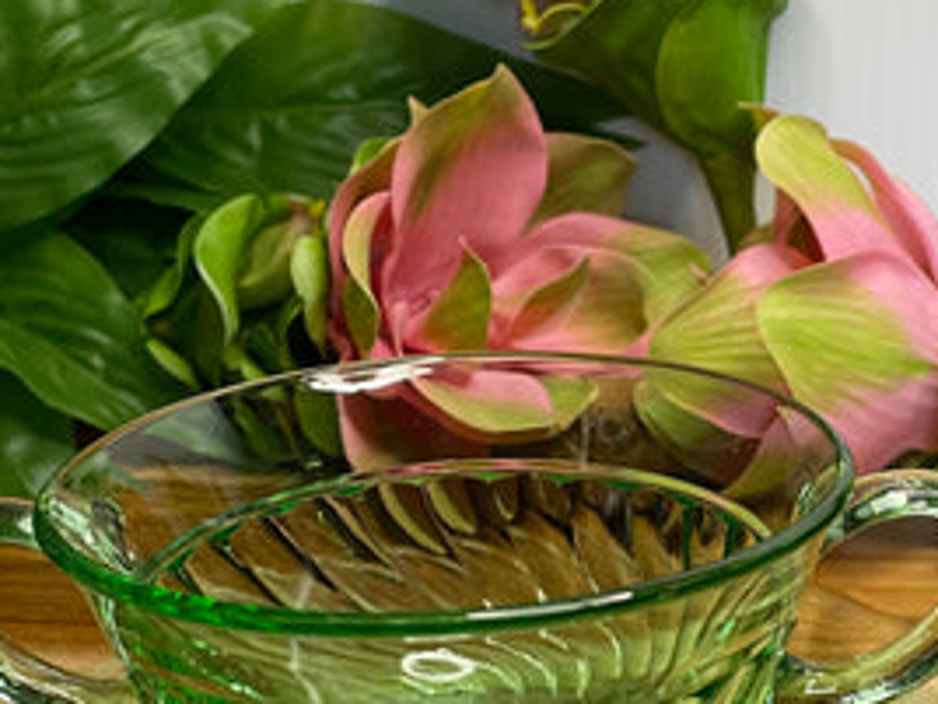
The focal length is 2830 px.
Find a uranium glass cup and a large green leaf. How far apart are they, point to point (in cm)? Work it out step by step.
Uranium glass cup: at (460, 649), depth ≈ 35.5 cm
Large green leaf: at (323, 103), depth ≈ 57.7 cm
Difference across the image ≈ 10.1 cm
Depth difference = 57.7 - 35.5 = 22.2 cm
Total distance = √(difference across the image² + depth difference²) = √(10.1² + 22.2²) = 24.4 cm
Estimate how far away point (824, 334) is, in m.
0.477
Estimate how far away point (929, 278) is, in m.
0.498
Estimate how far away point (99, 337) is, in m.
0.557
